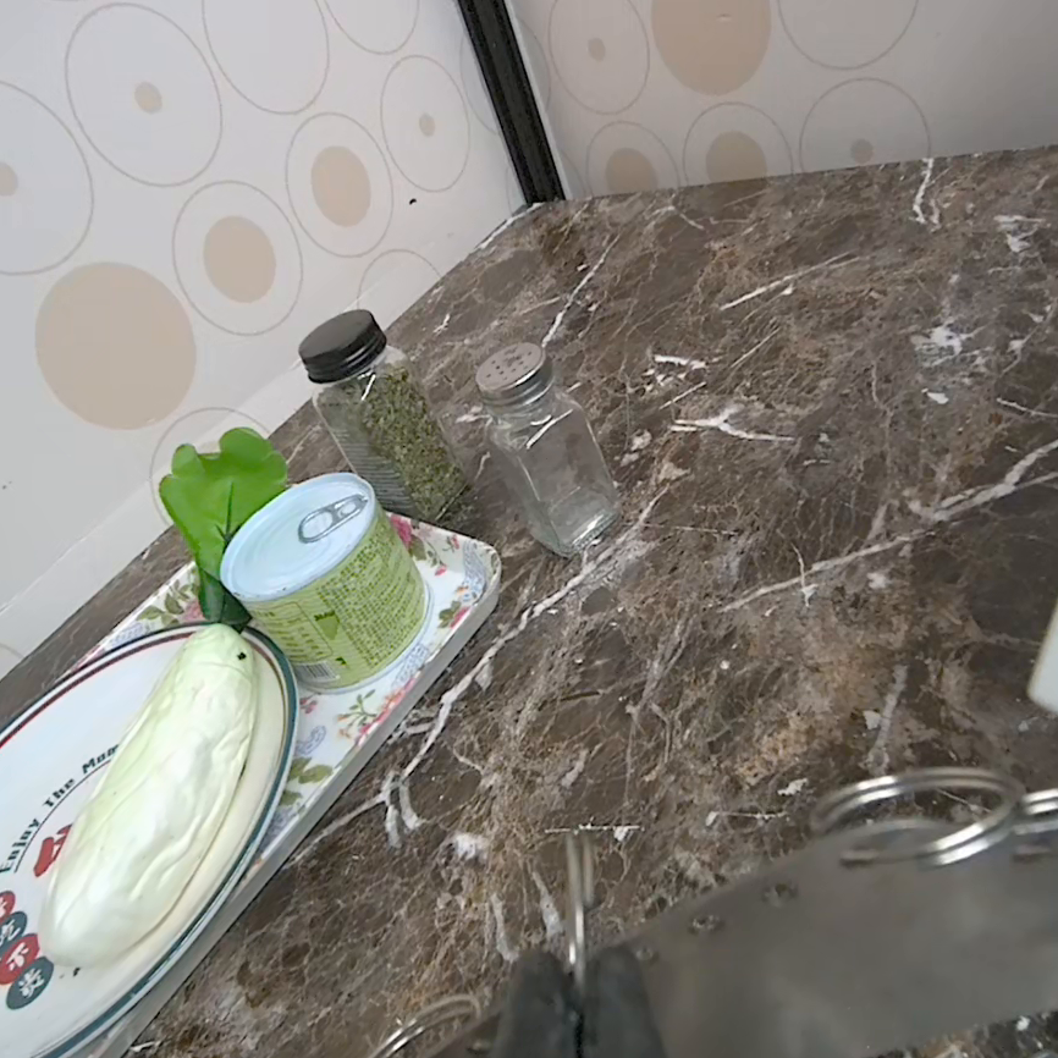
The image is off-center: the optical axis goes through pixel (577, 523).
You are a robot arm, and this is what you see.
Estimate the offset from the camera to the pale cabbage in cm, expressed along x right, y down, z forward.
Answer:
(-15.4, 10.0, 29.7)
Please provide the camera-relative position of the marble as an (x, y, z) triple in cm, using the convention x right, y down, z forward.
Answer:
(15.1, -9.0, 43.5)
